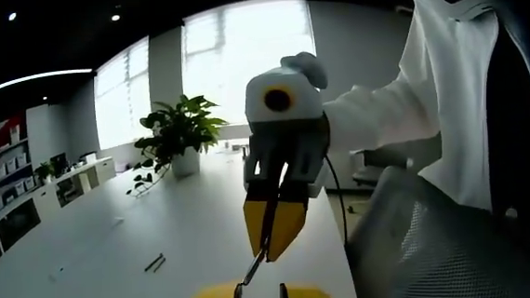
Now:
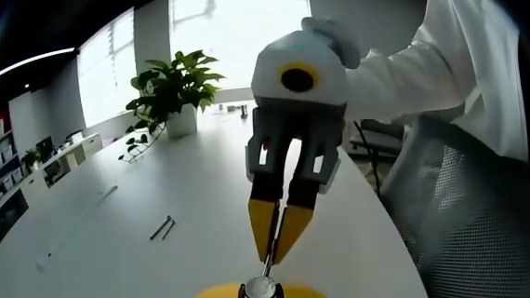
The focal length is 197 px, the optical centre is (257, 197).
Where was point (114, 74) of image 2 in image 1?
[129, 101]
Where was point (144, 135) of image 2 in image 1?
[150, 174]
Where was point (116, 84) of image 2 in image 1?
[131, 111]
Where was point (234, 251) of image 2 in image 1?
[207, 288]
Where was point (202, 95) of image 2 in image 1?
[203, 138]
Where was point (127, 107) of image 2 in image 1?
[136, 144]
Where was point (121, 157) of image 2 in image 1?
[128, 192]
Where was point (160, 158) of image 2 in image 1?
[165, 195]
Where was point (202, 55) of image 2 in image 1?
[203, 100]
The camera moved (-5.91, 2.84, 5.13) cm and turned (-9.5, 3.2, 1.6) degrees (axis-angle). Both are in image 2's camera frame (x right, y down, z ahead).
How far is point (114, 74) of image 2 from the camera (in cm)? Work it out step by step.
Same point in image 1: (129, 101)
Lens distortion: too large to triangulate
Depth by eye ≈ 210.3 cm
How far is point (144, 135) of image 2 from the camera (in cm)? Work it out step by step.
Same point in image 1: (150, 174)
Lens distortion: too large to triangulate
Depth by eye ≈ 54.8 cm
